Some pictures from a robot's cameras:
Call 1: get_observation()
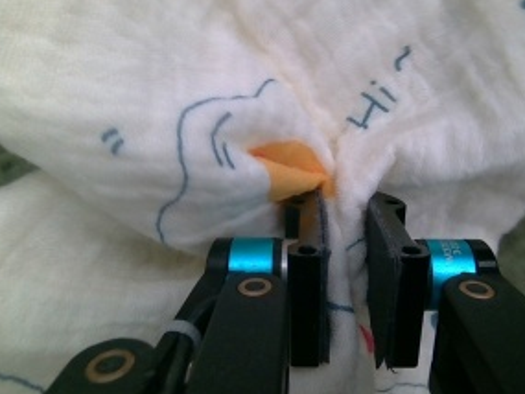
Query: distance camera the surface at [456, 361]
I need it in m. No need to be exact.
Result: 0.06 m
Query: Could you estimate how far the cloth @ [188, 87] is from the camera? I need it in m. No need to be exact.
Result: 0.10 m
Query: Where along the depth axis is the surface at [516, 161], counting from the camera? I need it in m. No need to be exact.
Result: 0.10 m
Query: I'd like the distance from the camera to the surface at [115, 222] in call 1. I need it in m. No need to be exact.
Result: 0.10 m
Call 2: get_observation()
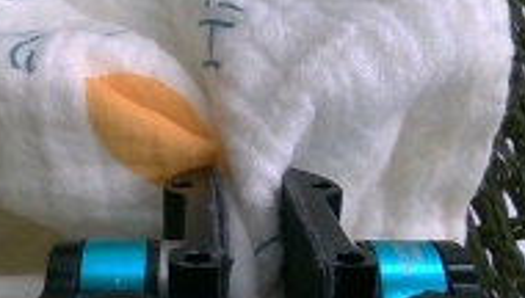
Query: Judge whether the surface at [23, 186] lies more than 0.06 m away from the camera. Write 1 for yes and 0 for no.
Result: 1
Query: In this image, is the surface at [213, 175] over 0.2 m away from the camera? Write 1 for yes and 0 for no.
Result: 0
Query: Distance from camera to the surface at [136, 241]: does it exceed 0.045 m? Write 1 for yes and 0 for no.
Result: 1
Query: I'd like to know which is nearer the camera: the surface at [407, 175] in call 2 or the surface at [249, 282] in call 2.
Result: the surface at [249, 282] in call 2
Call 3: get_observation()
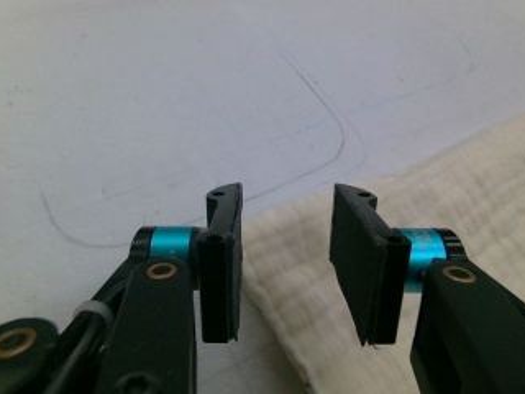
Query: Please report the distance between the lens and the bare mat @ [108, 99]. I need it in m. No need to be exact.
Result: 0.18 m
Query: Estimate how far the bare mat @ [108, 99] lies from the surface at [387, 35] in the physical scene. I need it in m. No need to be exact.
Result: 0.19 m
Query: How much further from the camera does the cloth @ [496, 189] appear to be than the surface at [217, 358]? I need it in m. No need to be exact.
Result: 0.06 m
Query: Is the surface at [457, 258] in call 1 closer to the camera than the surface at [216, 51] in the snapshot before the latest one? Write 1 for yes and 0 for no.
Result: 1
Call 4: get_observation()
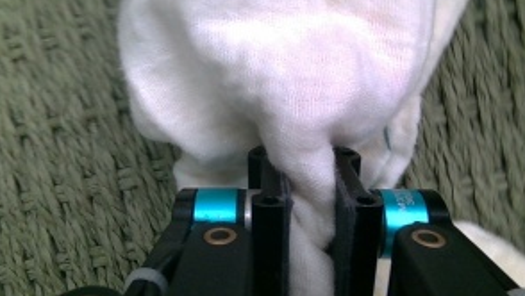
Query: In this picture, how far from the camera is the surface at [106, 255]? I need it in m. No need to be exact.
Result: 0.12 m
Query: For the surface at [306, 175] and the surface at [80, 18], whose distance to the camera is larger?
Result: the surface at [80, 18]
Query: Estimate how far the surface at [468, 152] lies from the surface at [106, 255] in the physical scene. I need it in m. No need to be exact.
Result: 0.11 m
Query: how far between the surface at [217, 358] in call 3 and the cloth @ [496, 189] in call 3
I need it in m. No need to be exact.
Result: 0.16 m
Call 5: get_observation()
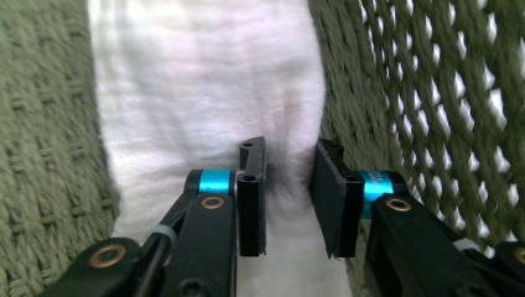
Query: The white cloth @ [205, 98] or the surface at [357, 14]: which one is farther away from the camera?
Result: the surface at [357, 14]
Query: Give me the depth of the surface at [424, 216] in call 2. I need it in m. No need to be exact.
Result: 0.14 m
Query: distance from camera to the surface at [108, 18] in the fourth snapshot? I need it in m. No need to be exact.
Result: 0.11 m
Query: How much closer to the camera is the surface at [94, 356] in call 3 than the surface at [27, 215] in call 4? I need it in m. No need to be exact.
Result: 0.06 m
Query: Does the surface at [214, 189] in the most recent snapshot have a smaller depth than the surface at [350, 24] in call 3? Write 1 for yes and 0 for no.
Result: 1
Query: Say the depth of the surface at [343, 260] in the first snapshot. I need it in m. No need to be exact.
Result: 0.10 m
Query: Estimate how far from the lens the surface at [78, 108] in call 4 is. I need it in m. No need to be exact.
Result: 0.11 m
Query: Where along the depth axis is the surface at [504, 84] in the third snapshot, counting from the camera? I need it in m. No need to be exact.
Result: 0.23 m
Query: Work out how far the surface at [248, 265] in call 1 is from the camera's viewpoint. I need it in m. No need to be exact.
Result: 0.08 m
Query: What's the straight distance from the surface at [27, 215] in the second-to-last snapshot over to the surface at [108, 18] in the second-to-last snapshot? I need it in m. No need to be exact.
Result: 0.06 m
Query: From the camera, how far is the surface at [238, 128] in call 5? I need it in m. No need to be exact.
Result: 0.10 m
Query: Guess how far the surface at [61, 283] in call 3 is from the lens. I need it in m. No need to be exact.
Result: 0.12 m
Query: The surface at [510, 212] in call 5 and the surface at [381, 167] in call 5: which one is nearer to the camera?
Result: the surface at [510, 212] in call 5
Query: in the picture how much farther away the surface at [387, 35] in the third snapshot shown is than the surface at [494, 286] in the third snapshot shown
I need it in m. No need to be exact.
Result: 0.18 m
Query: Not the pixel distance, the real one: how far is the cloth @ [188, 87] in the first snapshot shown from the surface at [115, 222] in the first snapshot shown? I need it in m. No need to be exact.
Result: 0.04 m
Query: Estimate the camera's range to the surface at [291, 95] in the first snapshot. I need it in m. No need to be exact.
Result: 0.10 m
